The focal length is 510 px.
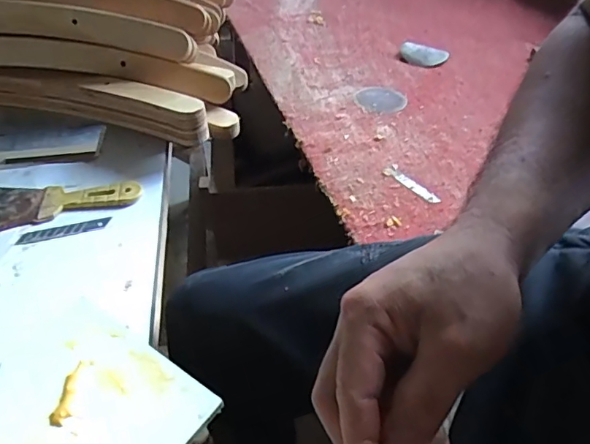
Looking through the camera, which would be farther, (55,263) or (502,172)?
(55,263)

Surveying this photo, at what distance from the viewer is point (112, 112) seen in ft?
2.203

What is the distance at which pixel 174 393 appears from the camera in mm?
418

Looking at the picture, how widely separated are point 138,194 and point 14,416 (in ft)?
0.919

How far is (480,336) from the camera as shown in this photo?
23.3 centimetres

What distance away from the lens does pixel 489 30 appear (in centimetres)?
117.7

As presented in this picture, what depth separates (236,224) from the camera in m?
1.119

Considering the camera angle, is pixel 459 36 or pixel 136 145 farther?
pixel 459 36

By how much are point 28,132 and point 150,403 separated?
2.084 m

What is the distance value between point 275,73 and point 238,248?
0.408m

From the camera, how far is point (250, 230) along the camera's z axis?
114.5 centimetres

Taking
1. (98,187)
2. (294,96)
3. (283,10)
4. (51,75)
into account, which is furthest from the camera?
(283,10)

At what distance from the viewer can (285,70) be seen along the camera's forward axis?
1.015 meters

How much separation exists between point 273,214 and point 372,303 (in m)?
0.873

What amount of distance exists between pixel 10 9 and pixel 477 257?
680 millimetres

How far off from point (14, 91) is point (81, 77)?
0.400 feet

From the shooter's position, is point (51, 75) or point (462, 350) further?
point (51, 75)

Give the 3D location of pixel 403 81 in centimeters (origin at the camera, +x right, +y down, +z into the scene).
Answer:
(20.9, -27.1, 99.0)

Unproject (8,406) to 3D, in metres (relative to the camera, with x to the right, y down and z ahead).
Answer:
(-0.234, 0.150, 0.415)

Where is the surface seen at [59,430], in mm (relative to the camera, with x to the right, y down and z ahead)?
(-182, 161, 396)

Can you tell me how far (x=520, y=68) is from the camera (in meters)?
1.049

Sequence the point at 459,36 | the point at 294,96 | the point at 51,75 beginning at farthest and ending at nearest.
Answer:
1. the point at 459,36
2. the point at 294,96
3. the point at 51,75

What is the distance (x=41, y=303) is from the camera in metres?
0.494
